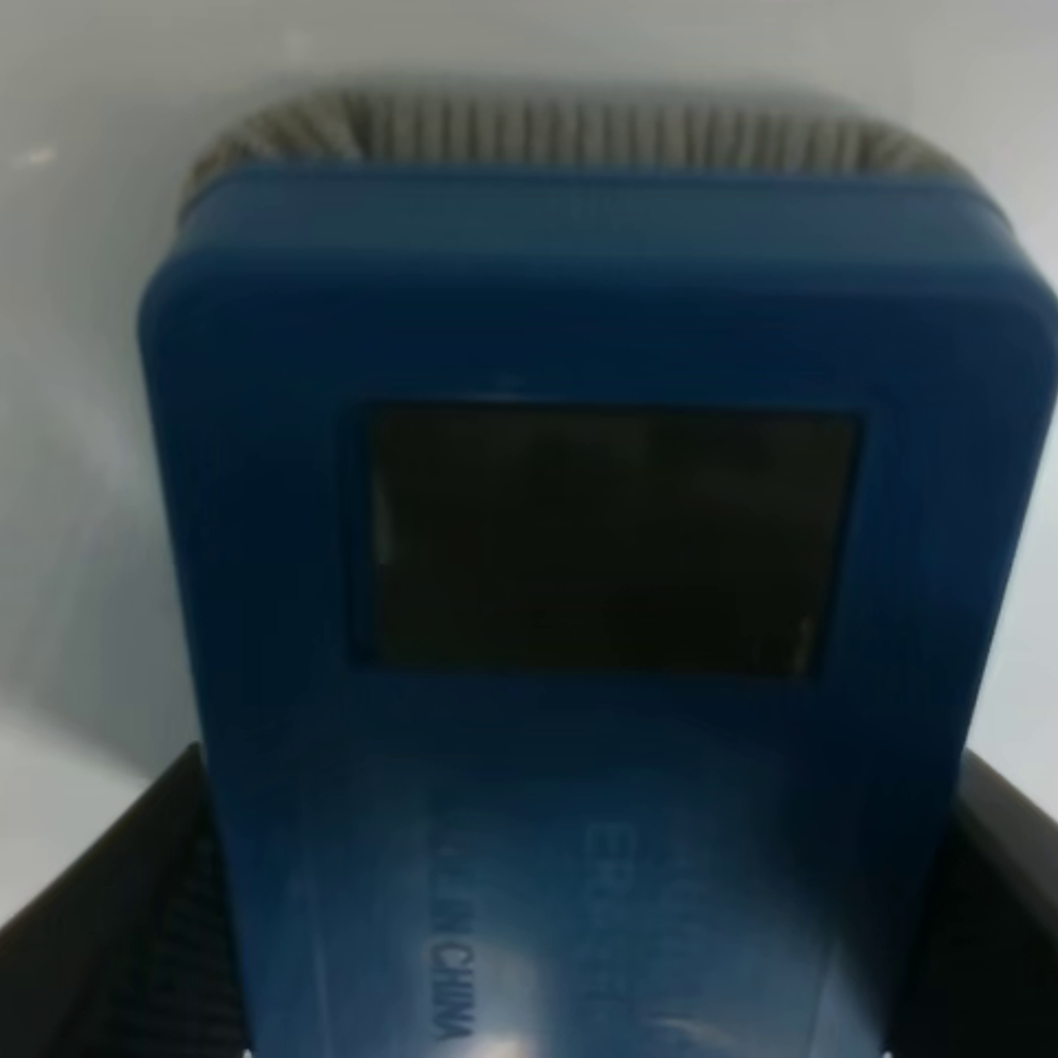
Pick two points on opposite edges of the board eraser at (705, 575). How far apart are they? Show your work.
True size: about 5.4 cm
Edges: (179, 575), (1006, 575)
Size in the image = 1006 - 179 = 827 px
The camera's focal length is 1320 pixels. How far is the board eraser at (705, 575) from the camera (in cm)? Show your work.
Depth = focal length * true size / size in the image = 1320 * 5.4 / 827 = 8.6 cm
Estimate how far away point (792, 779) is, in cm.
9.4
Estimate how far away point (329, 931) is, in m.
0.101
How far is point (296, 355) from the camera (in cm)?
7.9
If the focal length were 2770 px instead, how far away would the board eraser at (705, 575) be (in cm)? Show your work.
Depth = focal length * true size / size in the image = 2770 * 5.4 / 827 = 18.1 cm
